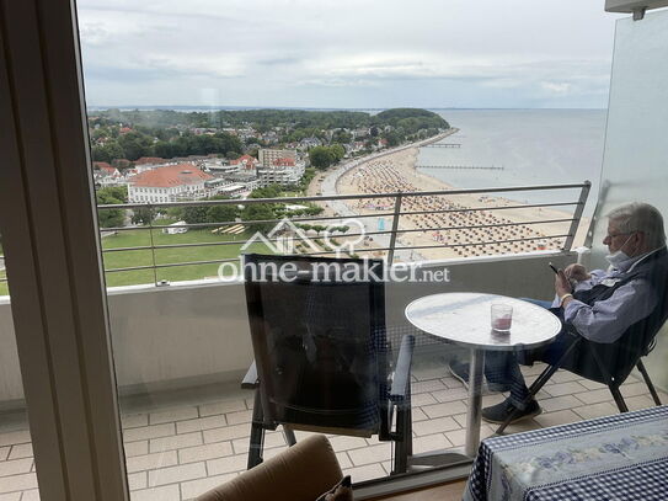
object length the man's shoe seen at (509, 409) (meters): 0.31
distance from camera to the man's shoe seen at (509, 409) (meters): 4.37
the man's shoe seen at (509, 409) measured width (meters): 0.12
